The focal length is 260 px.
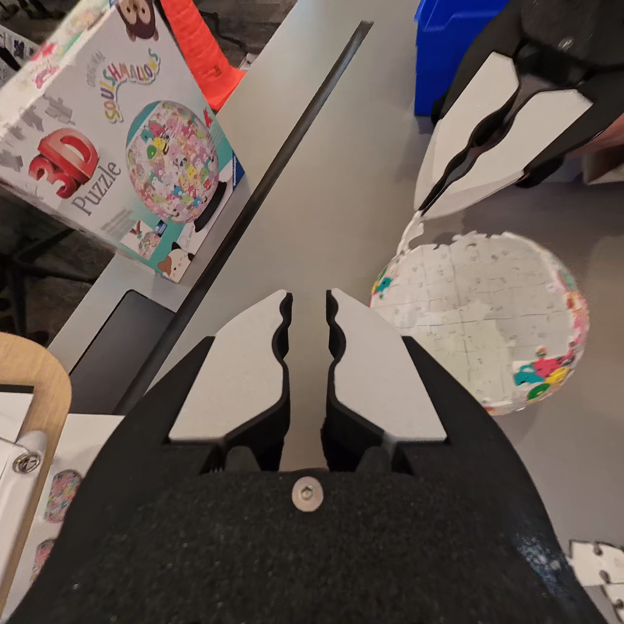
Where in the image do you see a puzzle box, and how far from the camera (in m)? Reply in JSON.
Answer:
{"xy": [111, 148], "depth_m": 0.231}

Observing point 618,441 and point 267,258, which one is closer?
point 618,441

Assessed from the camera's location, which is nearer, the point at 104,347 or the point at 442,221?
the point at 442,221

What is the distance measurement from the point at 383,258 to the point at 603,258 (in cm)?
19.9

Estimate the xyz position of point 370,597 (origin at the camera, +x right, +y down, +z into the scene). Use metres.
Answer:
(0.008, 0.041, 0.038)

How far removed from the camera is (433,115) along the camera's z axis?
0.760 ft

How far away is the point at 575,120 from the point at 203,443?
9.03 inches

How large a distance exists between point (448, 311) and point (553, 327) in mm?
47

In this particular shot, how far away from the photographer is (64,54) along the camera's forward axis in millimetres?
193

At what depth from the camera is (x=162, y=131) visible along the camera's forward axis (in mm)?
263

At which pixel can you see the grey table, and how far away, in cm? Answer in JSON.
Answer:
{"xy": [331, 189], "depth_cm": 34.2}

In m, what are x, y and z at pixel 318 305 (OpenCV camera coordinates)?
(0.007, -0.008, 0.294)

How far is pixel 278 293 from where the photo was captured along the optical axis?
120 mm

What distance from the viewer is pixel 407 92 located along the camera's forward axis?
0.37 meters

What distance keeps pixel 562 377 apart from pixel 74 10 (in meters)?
0.43

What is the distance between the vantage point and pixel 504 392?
14.0cm

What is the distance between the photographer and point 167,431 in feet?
0.21

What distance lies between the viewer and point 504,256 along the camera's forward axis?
0.15 m

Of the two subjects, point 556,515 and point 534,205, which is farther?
point 534,205
